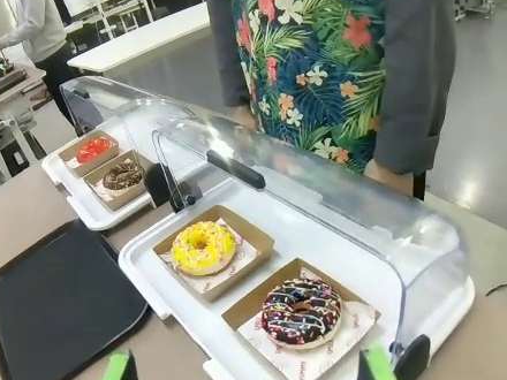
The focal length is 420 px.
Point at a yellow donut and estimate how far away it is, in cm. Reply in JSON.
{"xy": [203, 249], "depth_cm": 60.6}
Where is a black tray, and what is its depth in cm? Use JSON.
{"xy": [62, 304], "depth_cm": 63.6}
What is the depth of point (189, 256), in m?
0.594
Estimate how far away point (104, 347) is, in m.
0.539
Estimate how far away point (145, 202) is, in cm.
75.1
